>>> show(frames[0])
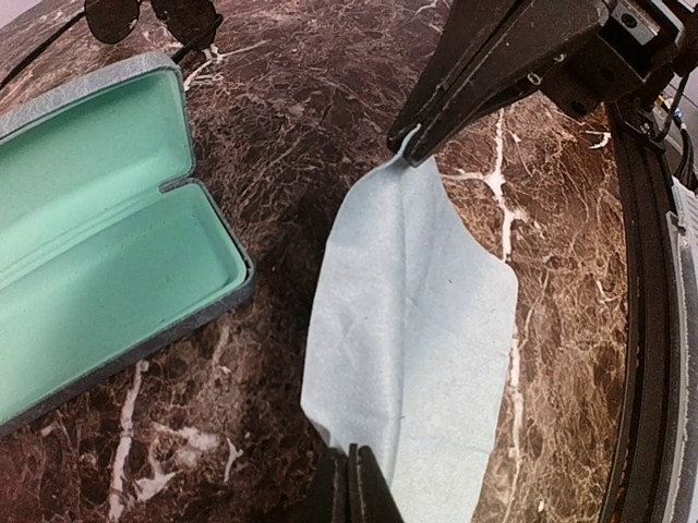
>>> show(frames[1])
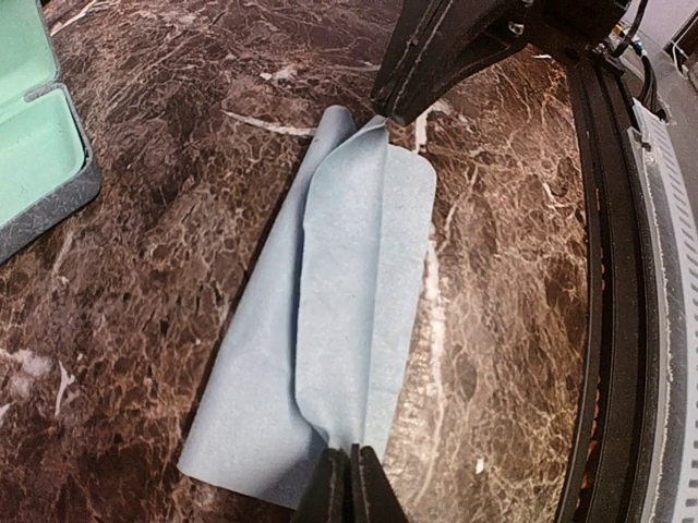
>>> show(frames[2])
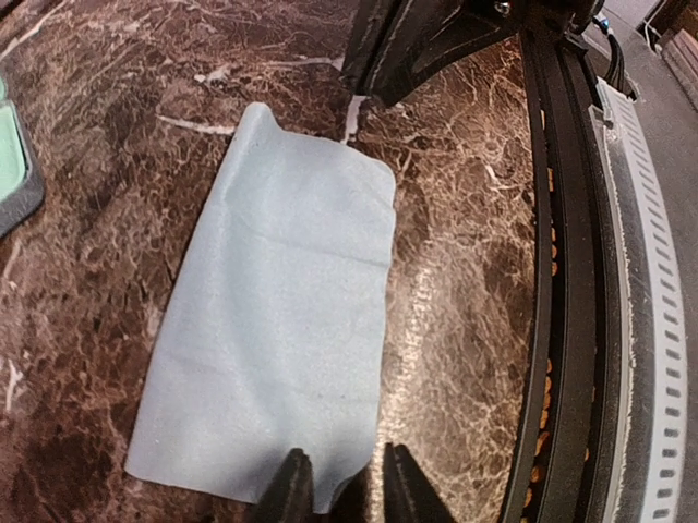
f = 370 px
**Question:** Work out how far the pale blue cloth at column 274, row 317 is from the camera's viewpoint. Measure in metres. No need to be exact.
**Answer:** 0.12m

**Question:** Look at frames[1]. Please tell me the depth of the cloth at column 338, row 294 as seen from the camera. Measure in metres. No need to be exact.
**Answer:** 0.12m

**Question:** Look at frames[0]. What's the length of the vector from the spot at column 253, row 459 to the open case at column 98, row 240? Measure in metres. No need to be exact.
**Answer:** 0.12m

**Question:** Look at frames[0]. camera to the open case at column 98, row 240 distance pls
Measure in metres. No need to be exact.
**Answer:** 0.15m

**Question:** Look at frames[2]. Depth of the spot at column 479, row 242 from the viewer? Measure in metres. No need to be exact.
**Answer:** 0.15m

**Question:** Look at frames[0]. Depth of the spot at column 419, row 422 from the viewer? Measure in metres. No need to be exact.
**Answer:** 0.14m

